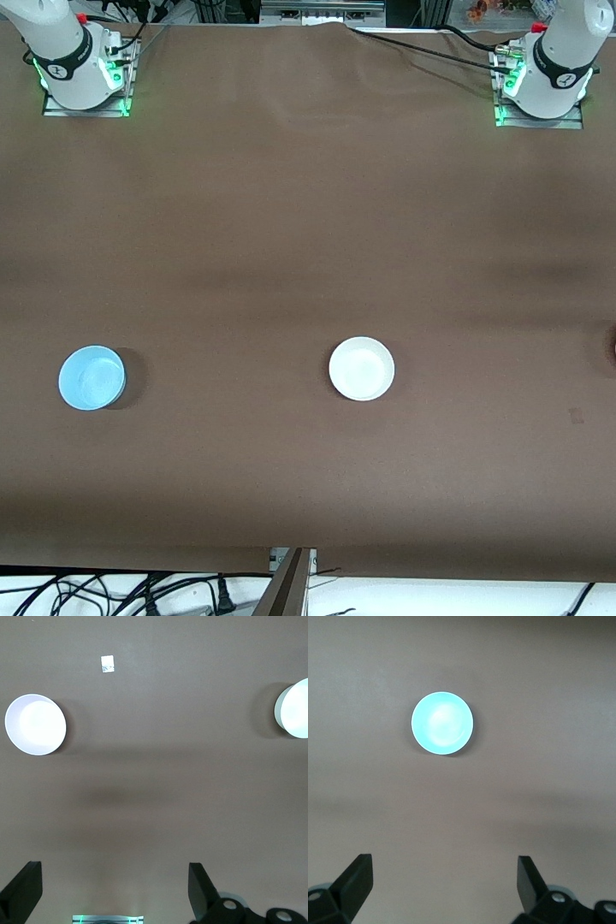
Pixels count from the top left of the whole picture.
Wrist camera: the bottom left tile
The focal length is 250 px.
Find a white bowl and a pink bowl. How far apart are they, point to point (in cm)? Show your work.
White bowl: pixel (305, 706), depth ≈ 51.1 cm
Pink bowl: pixel (36, 724), depth ≈ 52.1 cm
Difference in the image plane ≈ 56.1 cm
Depth difference = 52.1 − 51.1 = 1.0 cm
Total distance = √(difference in the image plane² + depth difference²) = √(56.1² + 1.0²) = 56.1 cm
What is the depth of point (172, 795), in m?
0.572
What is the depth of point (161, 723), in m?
0.527
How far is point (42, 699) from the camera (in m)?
0.503
